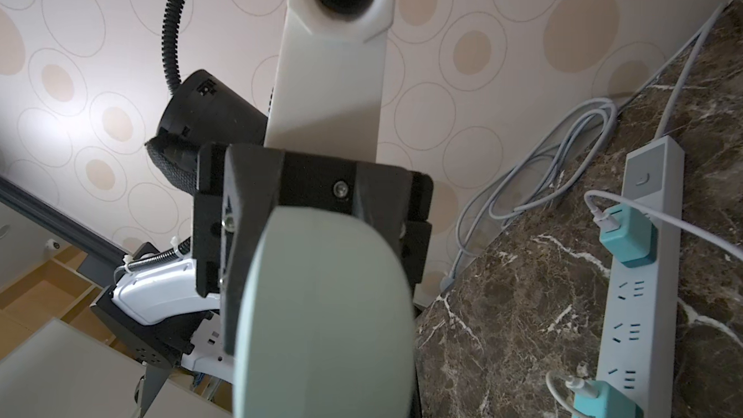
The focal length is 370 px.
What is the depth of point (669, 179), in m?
0.386
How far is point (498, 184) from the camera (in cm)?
67.6
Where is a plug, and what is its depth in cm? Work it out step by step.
Position in the image: (629, 242)
Edge pixels: (605, 212), (655, 259)
Span in pixels = sqrt((655 - 605)^2 + (259 - 212)^2) = 69 px
Real span: about 6.4 cm
Distance = focal length * real span / span in pixels = 370 * 6.4 / 69 = 34.3 cm
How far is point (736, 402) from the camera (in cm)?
27.0
